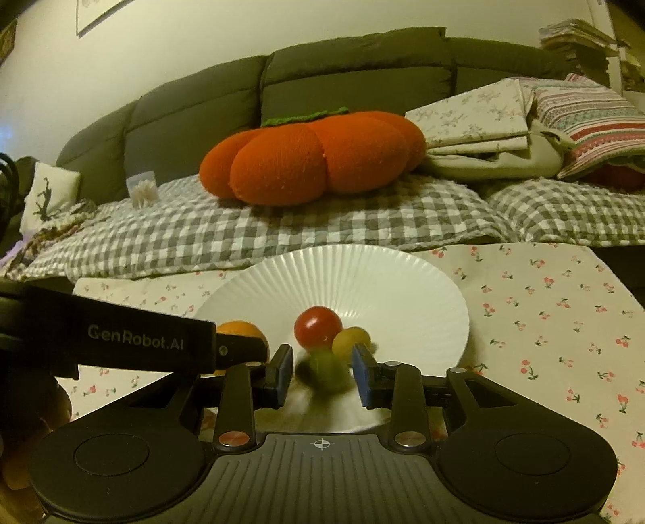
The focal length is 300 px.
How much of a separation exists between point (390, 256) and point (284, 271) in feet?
0.340

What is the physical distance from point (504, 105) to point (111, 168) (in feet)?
4.185

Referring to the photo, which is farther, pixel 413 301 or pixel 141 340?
pixel 413 301

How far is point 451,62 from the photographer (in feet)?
2.134

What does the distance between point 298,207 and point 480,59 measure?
80.4 centimetres

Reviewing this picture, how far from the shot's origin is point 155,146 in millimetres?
868

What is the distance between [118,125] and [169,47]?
39.5 centimetres

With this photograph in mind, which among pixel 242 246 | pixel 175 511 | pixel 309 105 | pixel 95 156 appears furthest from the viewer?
pixel 95 156

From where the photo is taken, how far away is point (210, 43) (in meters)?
0.847

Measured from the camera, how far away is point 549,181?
38.6 cm

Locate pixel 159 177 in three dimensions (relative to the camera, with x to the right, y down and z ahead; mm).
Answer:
(-569, -352, 888)

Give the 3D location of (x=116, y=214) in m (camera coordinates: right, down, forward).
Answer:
(-0.601, -0.188, 0.709)

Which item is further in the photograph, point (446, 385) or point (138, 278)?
point (138, 278)

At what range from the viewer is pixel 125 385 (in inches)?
8.71

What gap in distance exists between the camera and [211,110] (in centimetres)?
81.1

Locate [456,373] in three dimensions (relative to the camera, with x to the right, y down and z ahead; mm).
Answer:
(42, 30, 86)

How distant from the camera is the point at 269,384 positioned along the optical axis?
9.5 cm

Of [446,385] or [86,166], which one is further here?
[86,166]

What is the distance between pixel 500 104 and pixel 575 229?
0.302 m

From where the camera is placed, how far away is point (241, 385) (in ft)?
0.265

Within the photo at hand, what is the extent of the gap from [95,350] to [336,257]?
0.250 meters

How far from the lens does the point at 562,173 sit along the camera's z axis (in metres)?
0.380

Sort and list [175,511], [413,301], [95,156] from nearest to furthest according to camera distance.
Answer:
[175,511]
[413,301]
[95,156]
